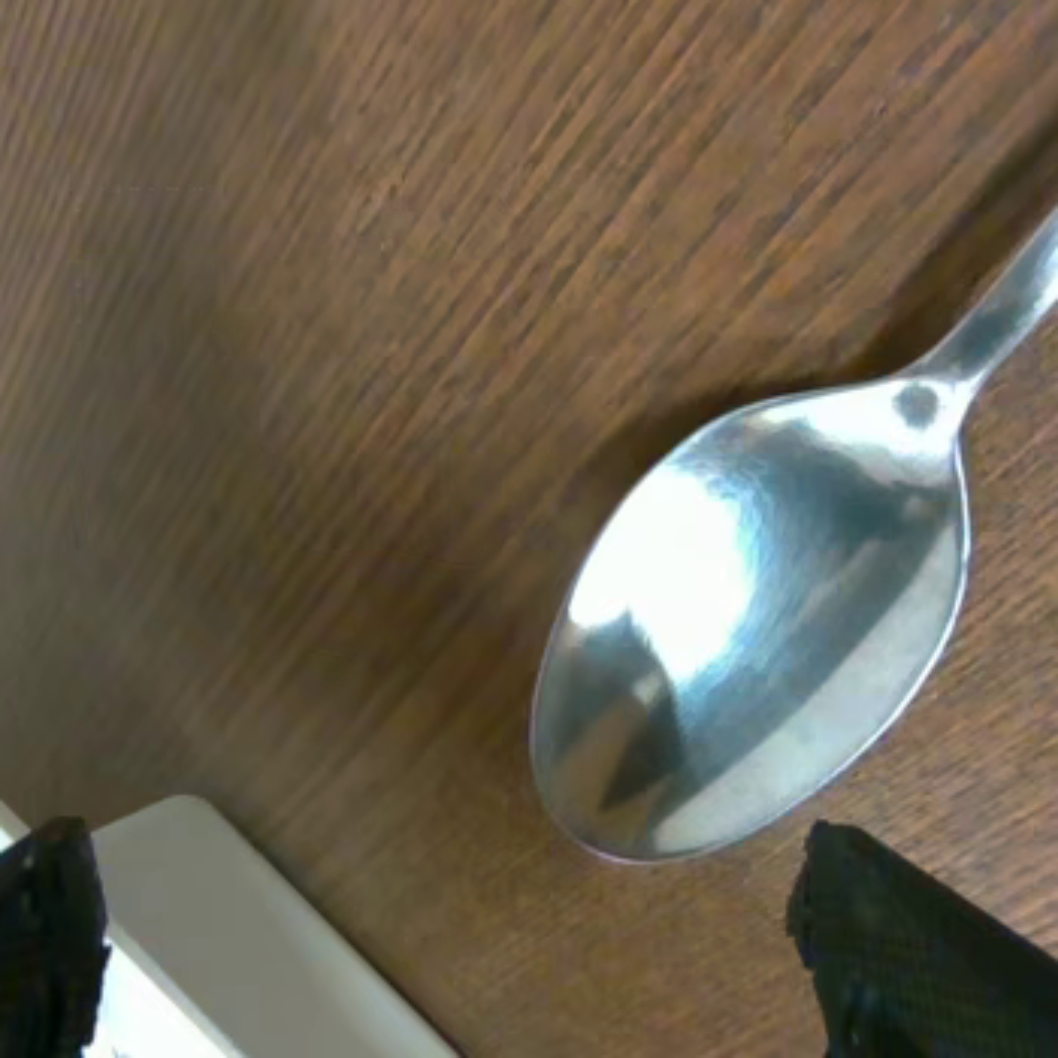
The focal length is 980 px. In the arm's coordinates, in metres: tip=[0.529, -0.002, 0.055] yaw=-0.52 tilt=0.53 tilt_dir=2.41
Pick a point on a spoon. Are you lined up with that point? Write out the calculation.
Spoon: at (760, 615)
Going straight down, the gripper lands at: (586, 709)
Offset right in the image ≈ 0.019 m
Offset up in the image ≈ 0.015 m
Image right, in the arm's axes = (cos(yaw), sin(yaw)) = (cos(-0.52), sin(-0.52)) = (0.868, -0.497)
Image up, in the arm's axes = (-sin(yaw), cos(yaw)) = (0.497, 0.868)
Move = offset right × image right + offset up × image up = 0.019 × (0.868, -0.497) + 0.015 × (0.497, 0.868) = (0.024, 0.004) m
Target = tip + move = (0.529, -0.002) + (0.024, 0.004) = (0.553, 0.002) m
Distance to move = √(0.024² + 0.004²) = 0.024 m
Lined up (within 0.02 m)? 0.024 ≥ 0.02, so no
